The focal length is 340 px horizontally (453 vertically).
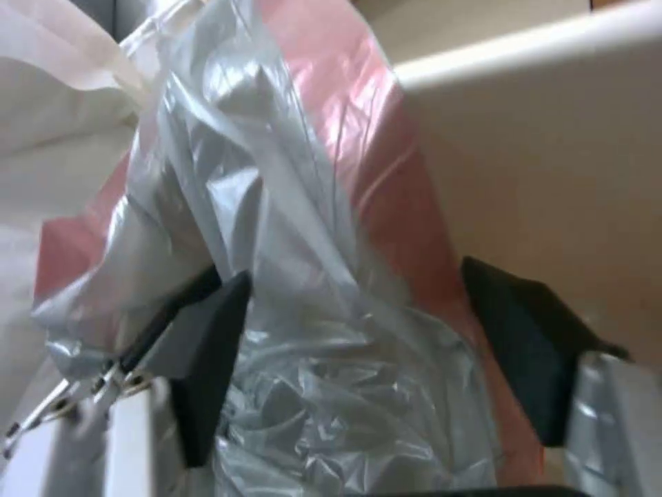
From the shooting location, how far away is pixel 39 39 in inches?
11.07

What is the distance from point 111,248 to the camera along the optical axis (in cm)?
15.4

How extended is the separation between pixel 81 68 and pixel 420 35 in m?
0.301

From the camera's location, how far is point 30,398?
0.322 metres

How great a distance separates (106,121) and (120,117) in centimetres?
1.3

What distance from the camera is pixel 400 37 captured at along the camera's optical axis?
0.964 ft

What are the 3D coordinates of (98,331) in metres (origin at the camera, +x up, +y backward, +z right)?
(-0.030, -0.156, -0.109)

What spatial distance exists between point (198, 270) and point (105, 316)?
4.4cm

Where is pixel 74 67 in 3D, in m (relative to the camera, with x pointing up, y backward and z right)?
(0.118, -0.295, -0.228)

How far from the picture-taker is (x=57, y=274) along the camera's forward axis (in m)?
0.154

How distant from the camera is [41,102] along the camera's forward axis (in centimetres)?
29.6

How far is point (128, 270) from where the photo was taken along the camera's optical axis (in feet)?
0.518

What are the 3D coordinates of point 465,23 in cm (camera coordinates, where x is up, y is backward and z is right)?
(13.0, -26.1, 10.3)

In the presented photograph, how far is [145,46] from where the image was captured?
0.440 metres

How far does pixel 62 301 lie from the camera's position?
15.1 centimetres

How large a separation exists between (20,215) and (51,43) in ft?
0.411

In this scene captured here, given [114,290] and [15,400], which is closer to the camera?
[114,290]

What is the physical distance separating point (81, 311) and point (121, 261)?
2.3 cm

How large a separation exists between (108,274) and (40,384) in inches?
10.50
